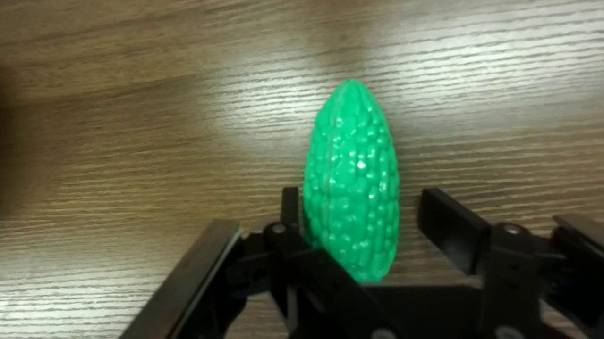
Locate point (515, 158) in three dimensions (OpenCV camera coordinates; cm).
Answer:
(10.1, -0.5, 16.3)

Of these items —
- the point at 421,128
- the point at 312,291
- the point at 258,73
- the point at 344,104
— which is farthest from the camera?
the point at 258,73

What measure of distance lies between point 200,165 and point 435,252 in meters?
0.135

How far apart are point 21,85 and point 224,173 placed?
165 millimetres

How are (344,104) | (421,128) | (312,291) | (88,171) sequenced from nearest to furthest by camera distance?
(312,291) < (344,104) < (421,128) < (88,171)

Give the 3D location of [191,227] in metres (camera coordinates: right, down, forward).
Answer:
(-0.064, 0.034, 0.201)

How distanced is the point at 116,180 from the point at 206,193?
0.205 feet

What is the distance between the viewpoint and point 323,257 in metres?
0.098

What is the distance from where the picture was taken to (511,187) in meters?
0.163

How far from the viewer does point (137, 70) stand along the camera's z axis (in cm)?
21.8

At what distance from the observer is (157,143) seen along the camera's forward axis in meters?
0.211

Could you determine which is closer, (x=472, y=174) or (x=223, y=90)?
(x=472, y=174)

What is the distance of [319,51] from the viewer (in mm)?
190

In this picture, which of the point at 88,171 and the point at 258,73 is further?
the point at 88,171

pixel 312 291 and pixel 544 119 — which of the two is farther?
pixel 544 119

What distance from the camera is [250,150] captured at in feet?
0.642

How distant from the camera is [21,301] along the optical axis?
224 millimetres

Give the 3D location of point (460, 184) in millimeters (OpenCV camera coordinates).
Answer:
(77, 7, 168)

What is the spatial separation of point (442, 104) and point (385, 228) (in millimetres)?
73

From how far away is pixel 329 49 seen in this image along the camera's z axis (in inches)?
7.42

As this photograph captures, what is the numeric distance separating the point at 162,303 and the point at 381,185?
91mm

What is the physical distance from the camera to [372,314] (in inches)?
2.93
